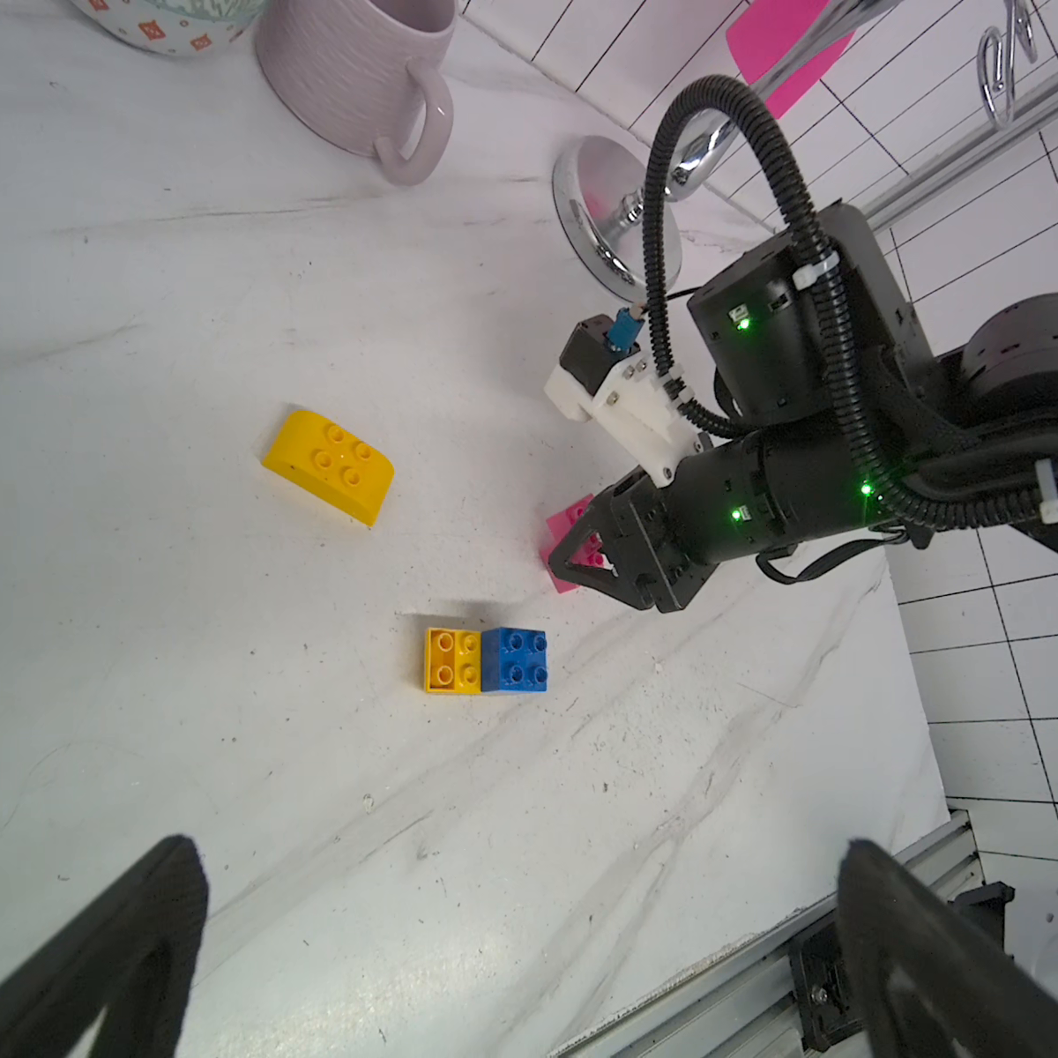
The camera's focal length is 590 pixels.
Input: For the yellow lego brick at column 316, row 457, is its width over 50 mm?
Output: No.
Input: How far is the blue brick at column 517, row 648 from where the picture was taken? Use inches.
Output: 12.7 in.
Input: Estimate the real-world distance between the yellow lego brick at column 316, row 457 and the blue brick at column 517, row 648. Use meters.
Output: 0.140 m.
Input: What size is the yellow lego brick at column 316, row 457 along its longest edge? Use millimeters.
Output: 60 mm.
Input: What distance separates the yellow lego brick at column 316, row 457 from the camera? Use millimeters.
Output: 300 mm.
